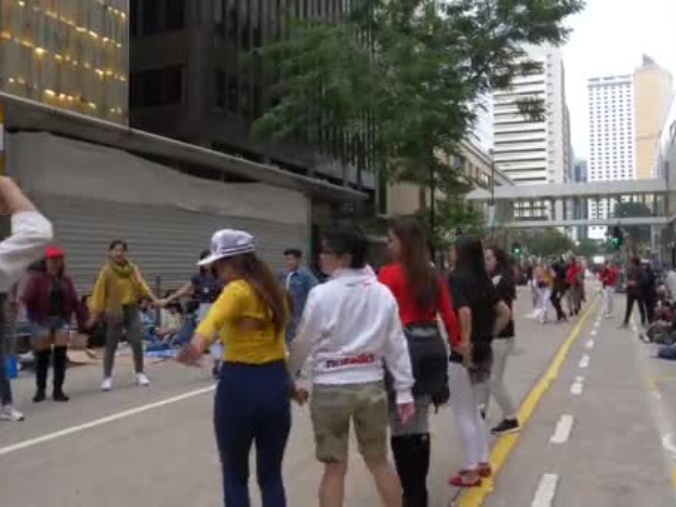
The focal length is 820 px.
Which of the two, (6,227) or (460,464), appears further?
(6,227)

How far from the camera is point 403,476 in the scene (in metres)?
4.73

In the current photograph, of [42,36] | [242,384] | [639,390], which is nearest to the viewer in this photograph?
[242,384]

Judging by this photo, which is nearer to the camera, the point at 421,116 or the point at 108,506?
the point at 108,506

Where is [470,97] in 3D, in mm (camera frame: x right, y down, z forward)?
(3784, -4461, 23186)

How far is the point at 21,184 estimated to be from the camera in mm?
15549

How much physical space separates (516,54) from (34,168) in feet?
48.6

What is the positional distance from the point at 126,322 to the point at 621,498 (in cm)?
732

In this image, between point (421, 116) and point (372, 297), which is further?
point (421, 116)

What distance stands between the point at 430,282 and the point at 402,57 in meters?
18.9

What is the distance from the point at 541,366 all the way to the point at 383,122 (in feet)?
40.0

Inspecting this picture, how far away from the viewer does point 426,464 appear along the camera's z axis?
472 cm

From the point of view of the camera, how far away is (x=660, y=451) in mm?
6900

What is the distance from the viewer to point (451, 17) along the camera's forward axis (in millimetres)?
24347

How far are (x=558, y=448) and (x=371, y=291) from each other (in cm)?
367

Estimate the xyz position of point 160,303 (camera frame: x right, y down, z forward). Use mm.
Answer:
(-2368, 665, 11090)

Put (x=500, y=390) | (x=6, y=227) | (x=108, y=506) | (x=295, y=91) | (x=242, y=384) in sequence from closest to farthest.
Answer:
(x=242, y=384)
(x=108, y=506)
(x=500, y=390)
(x=6, y=227)
(x=295, y=91)

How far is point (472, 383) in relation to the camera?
19.2 feet

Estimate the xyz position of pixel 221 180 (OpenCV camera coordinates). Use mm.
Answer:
(-3671, -2320, 26086)

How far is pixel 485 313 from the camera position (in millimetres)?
5950

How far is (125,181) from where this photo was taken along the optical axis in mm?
18378

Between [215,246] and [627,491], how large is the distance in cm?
359

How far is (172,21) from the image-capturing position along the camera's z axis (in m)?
29.2
